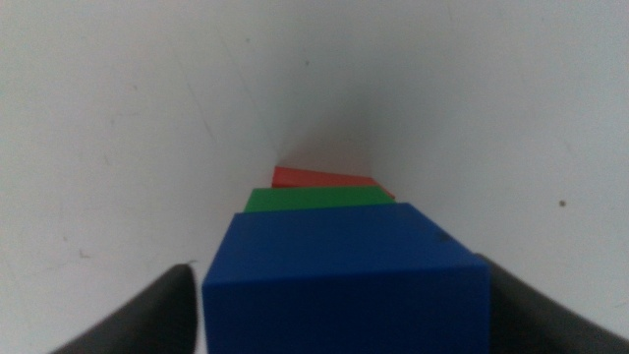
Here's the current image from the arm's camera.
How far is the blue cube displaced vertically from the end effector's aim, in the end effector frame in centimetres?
1.8 centimeters up
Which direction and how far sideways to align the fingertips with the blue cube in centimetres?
0.4 centimeters right
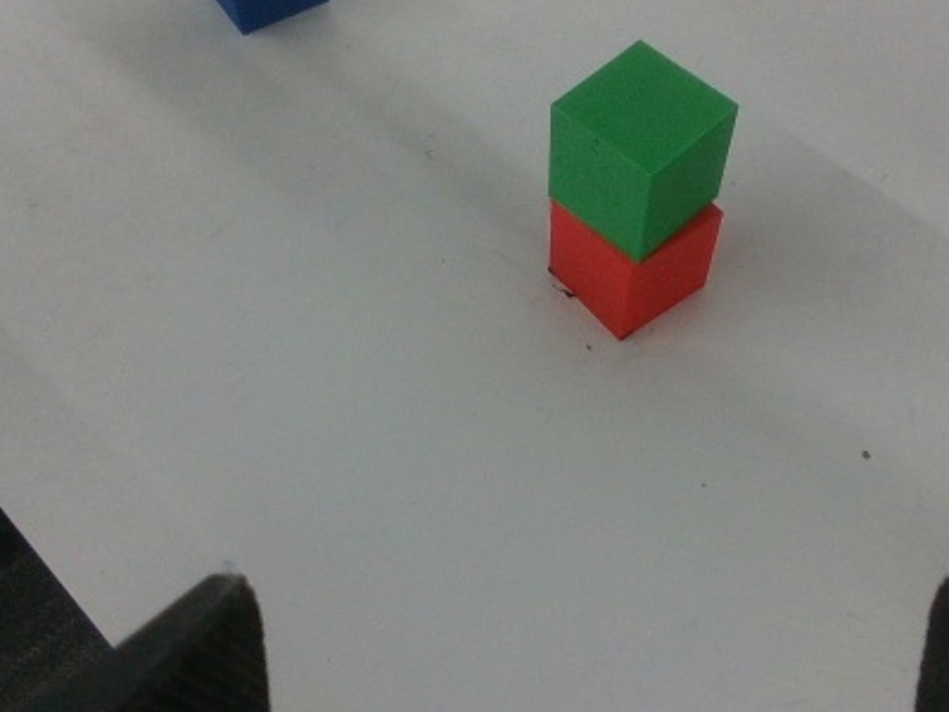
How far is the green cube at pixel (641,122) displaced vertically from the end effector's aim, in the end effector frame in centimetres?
2.2 centimeters up
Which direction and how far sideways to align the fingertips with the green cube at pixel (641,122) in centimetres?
3.0 centimeters right
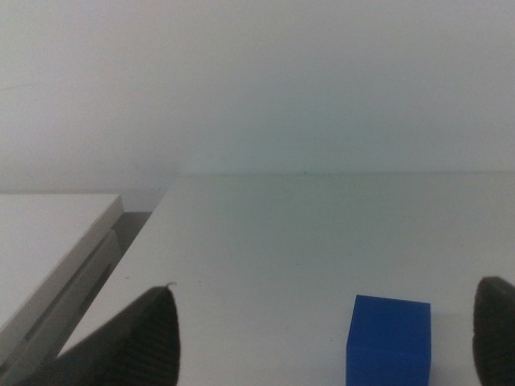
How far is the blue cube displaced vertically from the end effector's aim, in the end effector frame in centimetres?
11.5 centimeters down
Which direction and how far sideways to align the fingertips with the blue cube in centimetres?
4.5 centimeters right
